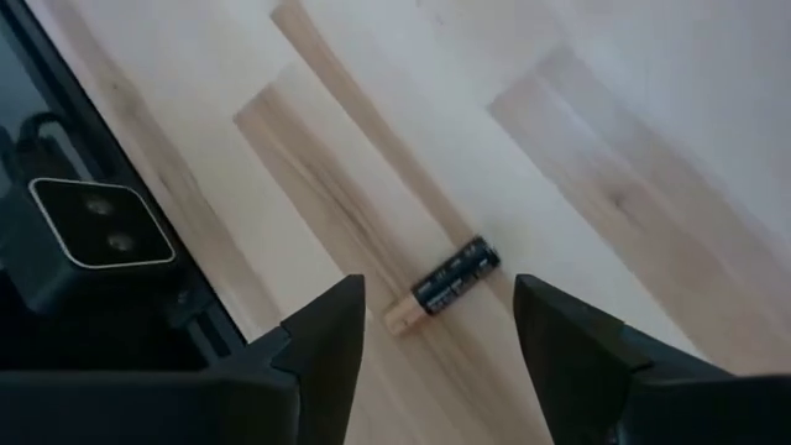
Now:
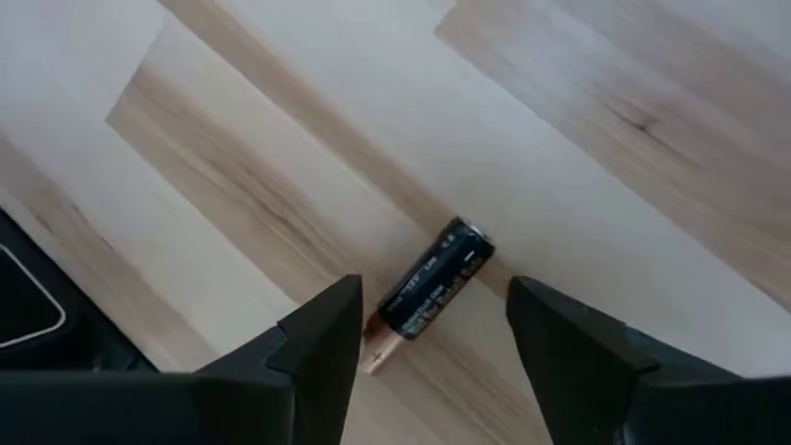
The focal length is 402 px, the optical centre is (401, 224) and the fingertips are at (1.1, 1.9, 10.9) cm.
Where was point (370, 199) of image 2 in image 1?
[418, 213]
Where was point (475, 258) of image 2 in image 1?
[486, 265]
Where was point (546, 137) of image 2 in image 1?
[550, 195]
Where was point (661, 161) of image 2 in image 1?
[625, 224]
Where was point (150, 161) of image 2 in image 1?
[259, 155]
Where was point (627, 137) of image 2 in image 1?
[604, 205]
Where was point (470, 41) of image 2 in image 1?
[509, 119]
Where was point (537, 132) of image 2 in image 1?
[544, 191]
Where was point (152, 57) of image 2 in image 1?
[278, 82]
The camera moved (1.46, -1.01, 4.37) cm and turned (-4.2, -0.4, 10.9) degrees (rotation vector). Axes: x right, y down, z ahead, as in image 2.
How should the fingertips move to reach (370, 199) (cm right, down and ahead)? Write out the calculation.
In image 1: (418, 213)
Lens distortion: small
Without the rotation = (418, 213) rotated by (4.2, 0.4, -10.9) degrees = (416, 180)
Disparity in x = 416 - 370 = 46 px
Pixels from centre = 416 - 401 = 15 px
Depth = (focal length * move right - pixels from centre * move ahead) / disparity = (402 * 1.46 - 15 * 4.37) / 46 = (586.92 - 65.55) / 46 = 521.37 / 46 = 11.3 cm
Right of the camera = (x - centre x) * depth / focal length = (370 - 401) * 11.3 / 402 = -0.9 cm
Down from the camera = (y - centre y) * depth / focal length = (199 - 224) * 11.3 / 402 = -0.7 cm
Offset = (right, down, depth) - fingertips = (-0.9, -0.7, 11.3) - (1.1, 1.9, 10.9) = (-2.0, -2.6, 0.4) cm
Would closing now pinch that exact spot? no
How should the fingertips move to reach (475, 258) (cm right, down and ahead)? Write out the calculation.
In image 1: (486, 265)
Lens distortion: small
Without the rotation = (486, 265) rotated by (4.2, 0.4, -10.9) degrees = (492, 219)
Disparity in y = 219 - 258 = -39 px
Pixels from centre = 219 - 224 = -5 px
Depth = (focal length * move down - pixels from centre * move ahead) / disparity = (402 * (-1.01) - (-5) * 4.37) / (-39) = (-406.02 - (-21.85)) / (-39) = -384.17 / (-39) = 9.9 cm
Right of the camera = (x - centre x) * depth / focal length = (475 - 401) * 9.9 / 402 = 1.8 cm
Down from the camera = (y - centre y) * depth / focal length = (258 - 224) * 9.9 / 402 = 0.8 cm
Offset = (right, down, depth) - fingertips = (1.8, 0.8, 9.9) - (1.1, 1.9, 10.9) = (0.7, -1.1, -1.0) cm
Would closing now pinch that exact spot? maybe
